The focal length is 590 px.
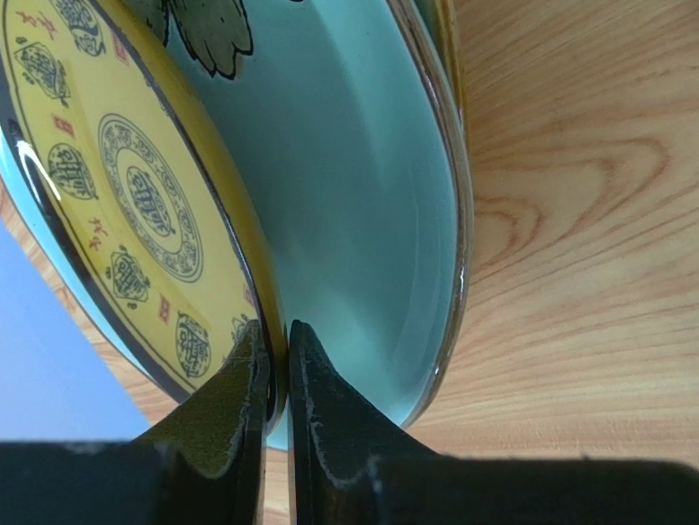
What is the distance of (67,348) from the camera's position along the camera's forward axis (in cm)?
41.2

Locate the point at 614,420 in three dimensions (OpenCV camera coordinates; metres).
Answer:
(0.070, 0.042, 0.164)

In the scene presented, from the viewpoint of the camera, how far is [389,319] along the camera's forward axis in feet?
0.462

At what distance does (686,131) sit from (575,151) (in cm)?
2.0

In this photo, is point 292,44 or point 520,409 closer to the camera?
point 292,44

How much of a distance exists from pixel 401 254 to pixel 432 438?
0.351 ft

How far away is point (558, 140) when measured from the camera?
13.2 cm

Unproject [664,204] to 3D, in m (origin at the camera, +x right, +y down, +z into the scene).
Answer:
(0.064, -0.012, 0.127)

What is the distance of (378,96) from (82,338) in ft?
1.248

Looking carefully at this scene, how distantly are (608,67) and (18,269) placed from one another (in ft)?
1.344

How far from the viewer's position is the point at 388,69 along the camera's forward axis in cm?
10.7

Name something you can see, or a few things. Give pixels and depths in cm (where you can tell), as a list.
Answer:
- yellow-and-green plate [120,188]
- pale green plate [348,175]: 13.2 cm

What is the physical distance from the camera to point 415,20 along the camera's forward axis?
0.324ft

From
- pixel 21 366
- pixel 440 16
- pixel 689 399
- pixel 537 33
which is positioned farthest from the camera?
pixel 21 366

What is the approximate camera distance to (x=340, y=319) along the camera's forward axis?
0.154 m

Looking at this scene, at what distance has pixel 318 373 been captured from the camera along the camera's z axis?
0.105 metres

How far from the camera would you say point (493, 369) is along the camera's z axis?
179 mm
